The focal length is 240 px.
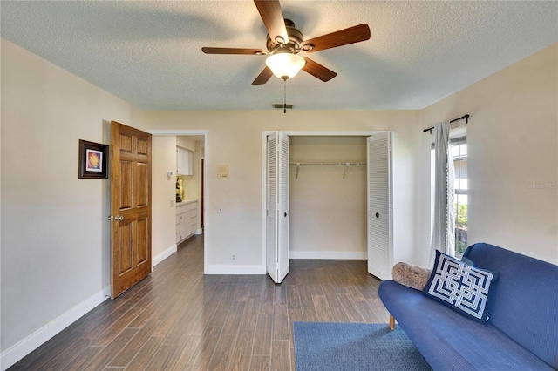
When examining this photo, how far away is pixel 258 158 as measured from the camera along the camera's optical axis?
3645 millimetres

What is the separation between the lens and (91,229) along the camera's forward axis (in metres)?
2.70

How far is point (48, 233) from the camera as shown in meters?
2.20

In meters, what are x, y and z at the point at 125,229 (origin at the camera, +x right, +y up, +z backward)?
(-2.00, -0.58, -3.07)

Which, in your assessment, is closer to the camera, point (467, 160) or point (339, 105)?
point (467, 160)

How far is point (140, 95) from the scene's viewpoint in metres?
3.02

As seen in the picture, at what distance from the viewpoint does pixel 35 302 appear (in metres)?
2.07

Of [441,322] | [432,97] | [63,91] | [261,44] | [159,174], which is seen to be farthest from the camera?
[159,174]

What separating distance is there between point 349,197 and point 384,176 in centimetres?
103

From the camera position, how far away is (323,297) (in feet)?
9.62

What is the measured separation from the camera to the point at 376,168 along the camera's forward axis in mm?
3535

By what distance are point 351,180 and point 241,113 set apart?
227cm

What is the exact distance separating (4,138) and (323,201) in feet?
12.9

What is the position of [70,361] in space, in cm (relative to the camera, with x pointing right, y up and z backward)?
(-169, -143, -191)

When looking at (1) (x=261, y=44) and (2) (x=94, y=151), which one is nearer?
(1) (x=261, y=44)

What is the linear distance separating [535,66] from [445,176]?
1.25 m

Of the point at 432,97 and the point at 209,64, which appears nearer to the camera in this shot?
the point at 209,64

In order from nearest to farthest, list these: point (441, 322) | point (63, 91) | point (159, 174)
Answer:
point (441, 322) → point (63, 91) → point (159, 174)

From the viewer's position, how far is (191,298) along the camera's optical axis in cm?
293

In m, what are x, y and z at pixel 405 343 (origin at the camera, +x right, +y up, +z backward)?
(1.13, -1.41, -2.09)

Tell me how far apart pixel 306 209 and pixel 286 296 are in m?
1.75

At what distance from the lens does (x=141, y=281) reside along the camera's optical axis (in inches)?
133

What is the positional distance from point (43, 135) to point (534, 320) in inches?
159
